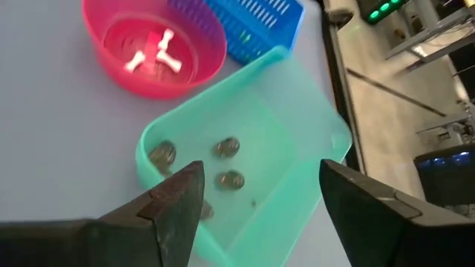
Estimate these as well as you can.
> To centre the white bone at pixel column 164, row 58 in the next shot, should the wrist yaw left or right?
left
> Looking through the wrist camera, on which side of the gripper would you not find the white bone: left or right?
right
